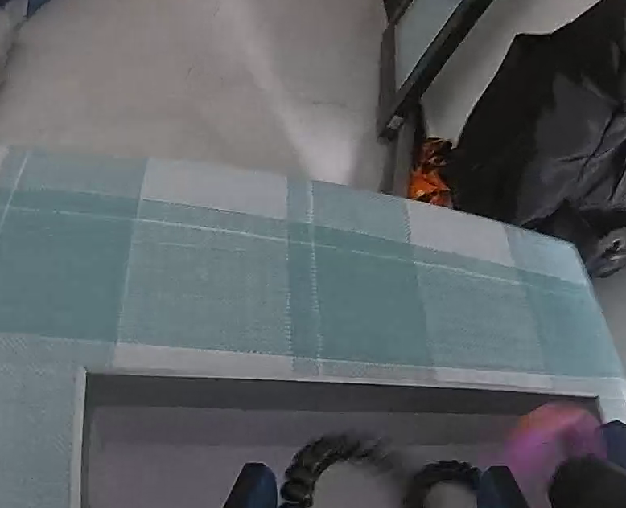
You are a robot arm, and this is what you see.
quick check: the spot at pixel <529, 413> or the spot at pixel <216, 398> closer to cam?
The spot at pixel <216, 398>
In this picture, how far from the camera is the spot at pixel <498, 137>?
49.8 centimeters
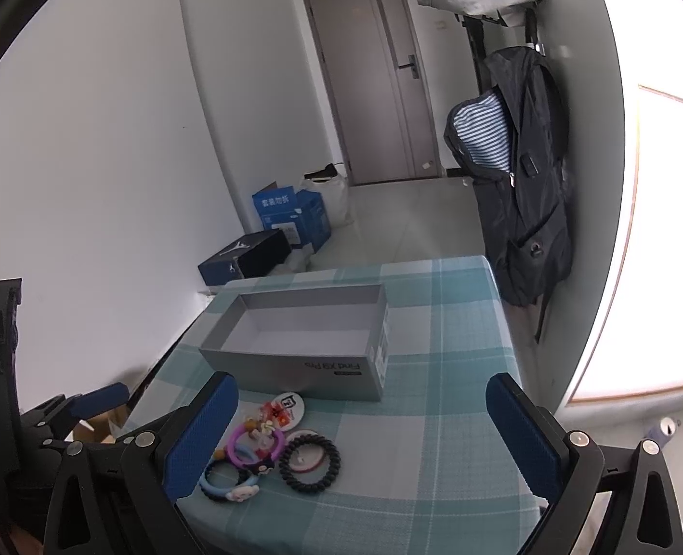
quick check: the spot at pixel <406, 417> or the spot at pixel <164, 174> closer to cam?
The spot at pixel <406, 417>
In this picture, how far from the camera is the spot at pixel <282, 381>?
26.7 centimeters
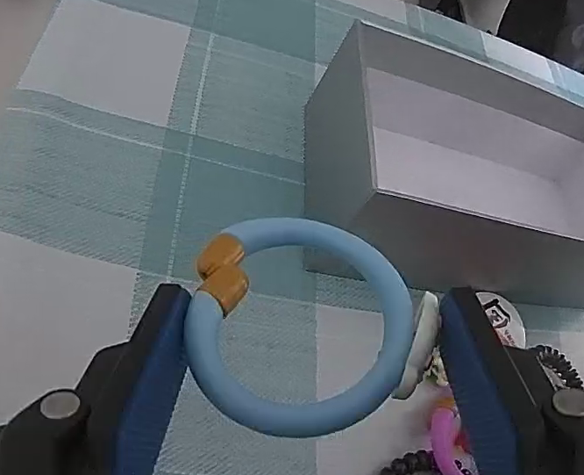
quick check: the spot at pixel <499, 379> or the spot at pixel <77, 129> closer to cam?
The spot at pixel <499, 379>
In this picture, how far from the camera is the spot at pixel <266, 446>?
18.9 centimeters
